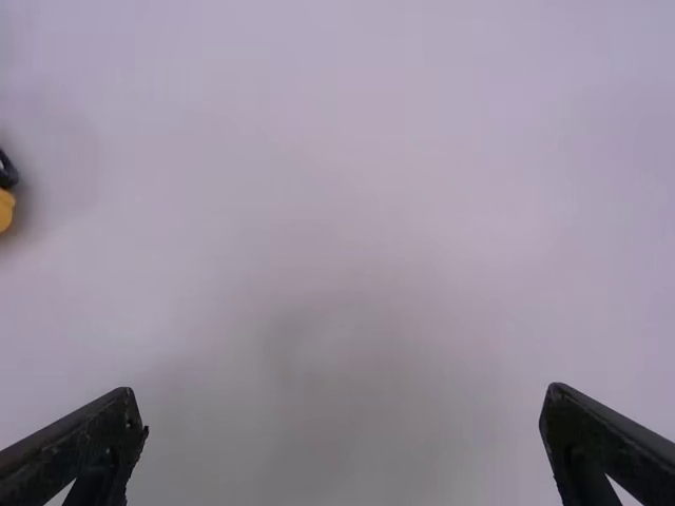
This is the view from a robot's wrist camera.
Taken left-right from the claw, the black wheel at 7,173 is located 4 in left.
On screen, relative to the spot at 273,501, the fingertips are higher.
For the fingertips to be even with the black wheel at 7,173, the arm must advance 2 in.
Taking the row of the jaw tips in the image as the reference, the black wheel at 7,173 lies above it.
